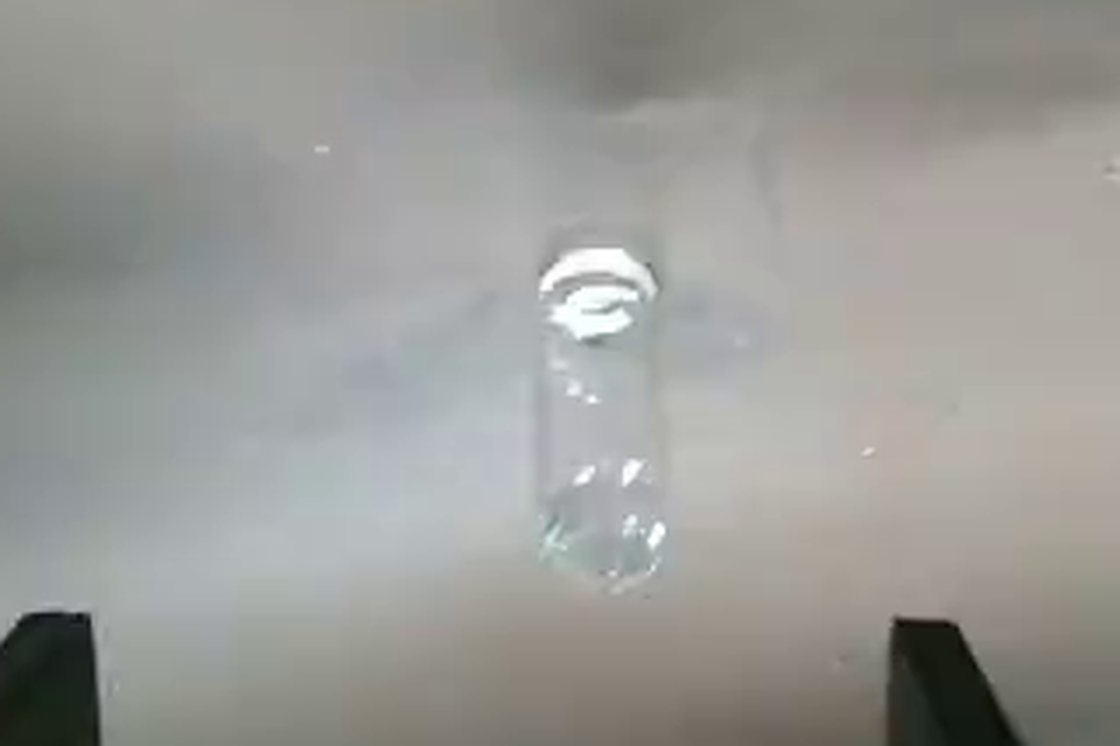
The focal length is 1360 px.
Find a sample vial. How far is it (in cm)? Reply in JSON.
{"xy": [600, 418], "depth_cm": 32.6}
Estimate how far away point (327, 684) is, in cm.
40.6
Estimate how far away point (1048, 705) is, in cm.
41.5
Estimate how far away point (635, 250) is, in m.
0.29
